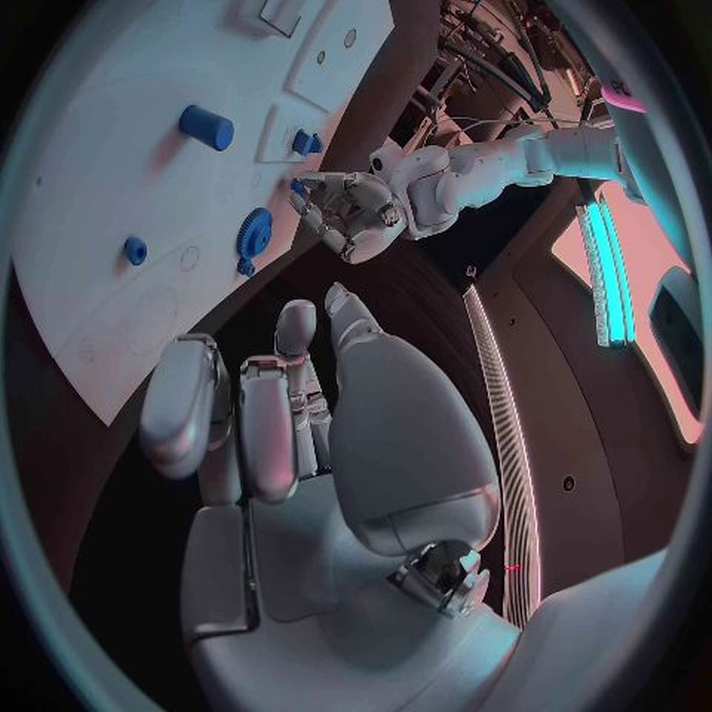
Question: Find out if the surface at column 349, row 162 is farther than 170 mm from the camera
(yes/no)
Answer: yes

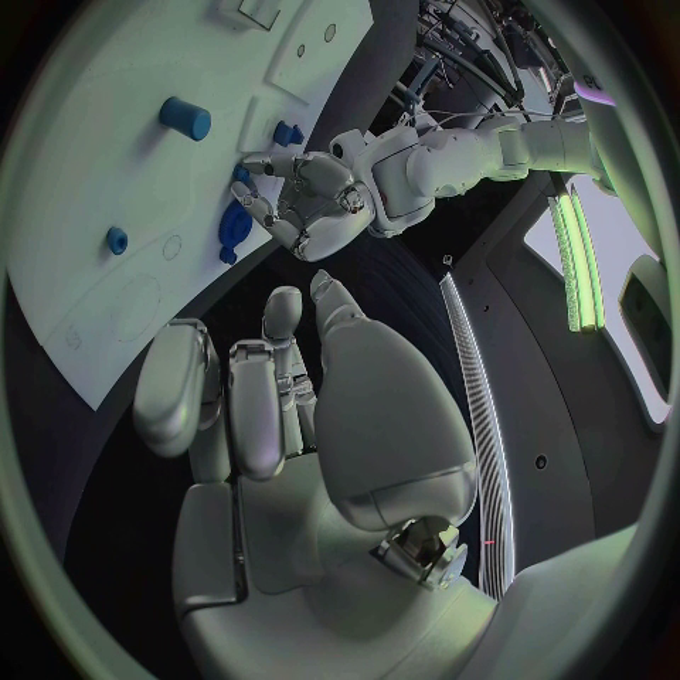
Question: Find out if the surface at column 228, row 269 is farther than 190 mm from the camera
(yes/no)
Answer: yes

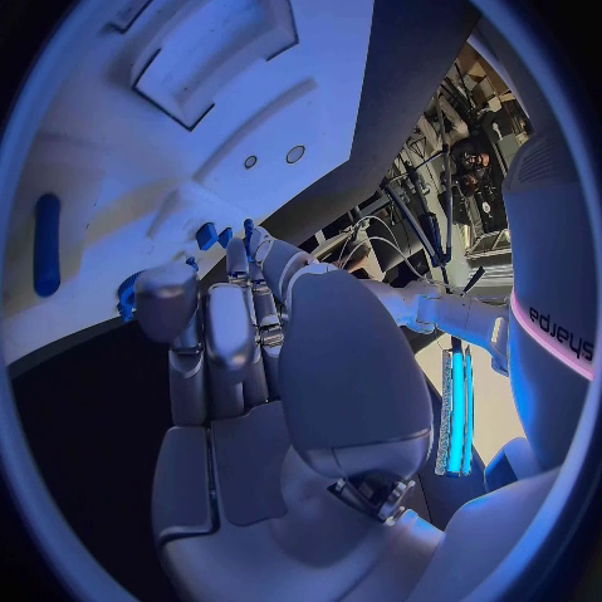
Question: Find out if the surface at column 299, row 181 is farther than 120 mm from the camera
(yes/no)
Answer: yes

